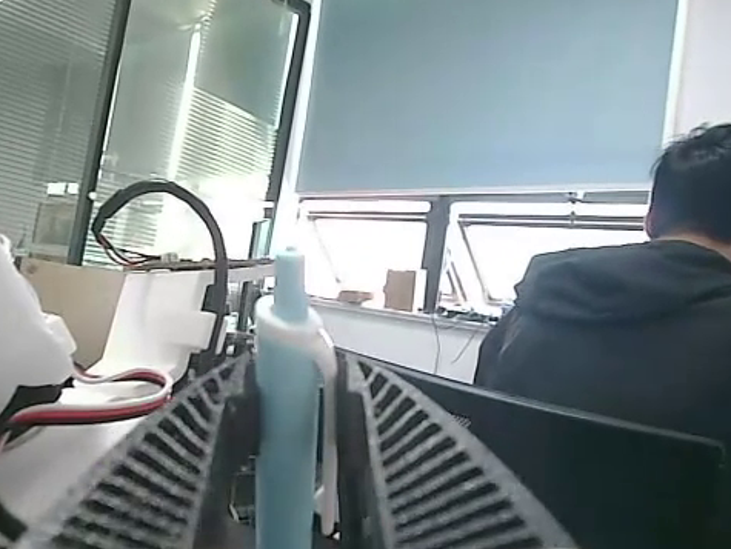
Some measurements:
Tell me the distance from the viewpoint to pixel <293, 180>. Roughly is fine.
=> 329 centimetres
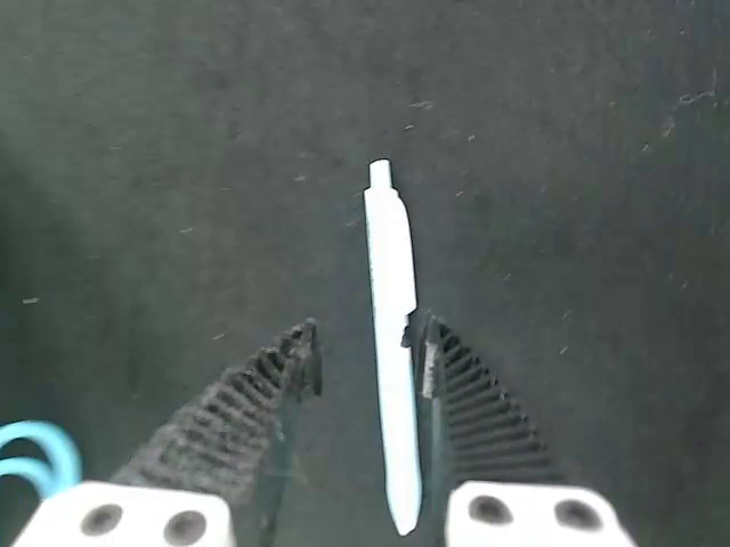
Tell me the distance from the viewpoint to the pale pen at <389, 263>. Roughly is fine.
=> 20 centimetres
